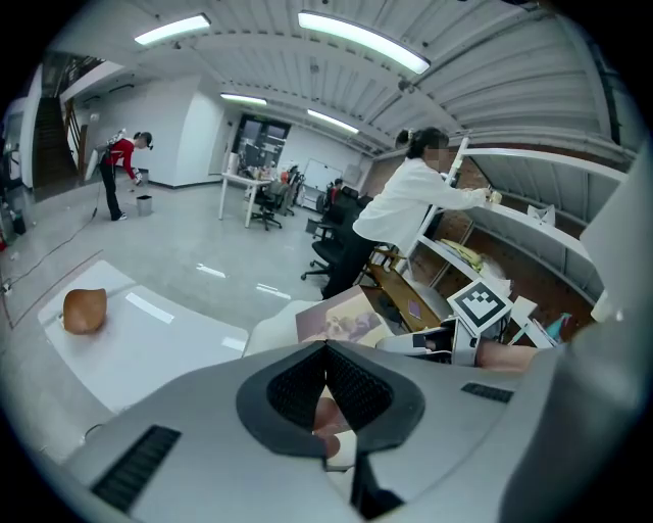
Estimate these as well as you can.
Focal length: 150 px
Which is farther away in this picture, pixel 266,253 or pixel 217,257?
pixel 266,253

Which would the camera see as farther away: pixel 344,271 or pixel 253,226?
pixel 253,226

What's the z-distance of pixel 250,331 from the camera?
1.00 m

